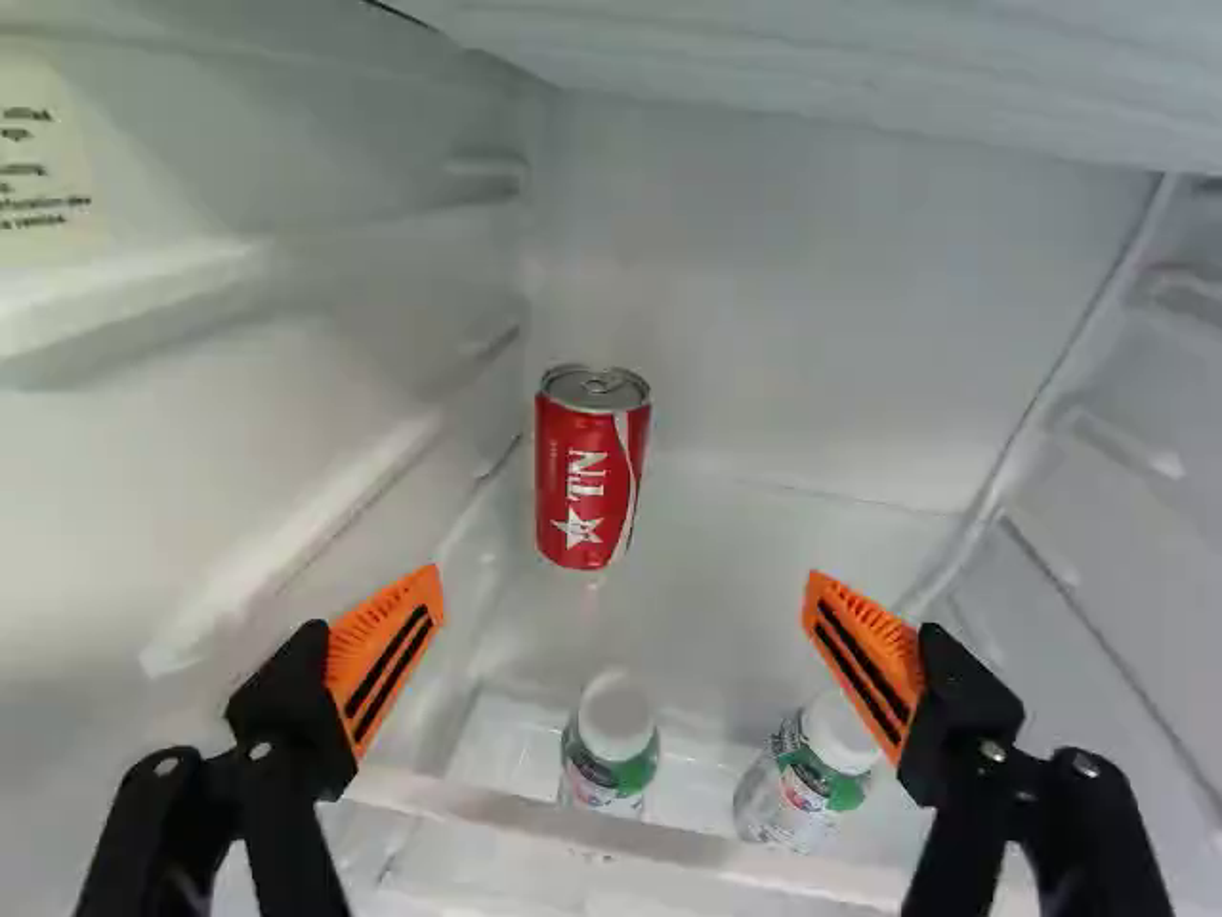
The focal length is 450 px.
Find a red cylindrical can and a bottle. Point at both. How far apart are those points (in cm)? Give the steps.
Red cylindrical can: at (592, 411), depth ≈ 20.4 cm
Bottle: at (608, 744), depth ≈ 22.2 cm
Gap in the image plane ≈ 16.0 cm
Depth gap = 22.2 - 20.4 = 1.8 cm
Distance = √(gap in the image plane² + depth gap²) = √(16.0² + 1.8²) = 16.1 cm
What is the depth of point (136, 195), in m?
0.092
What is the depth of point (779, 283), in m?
0.299
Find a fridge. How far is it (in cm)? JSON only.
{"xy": [898, 249], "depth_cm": 27.9}
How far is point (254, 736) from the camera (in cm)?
9.8
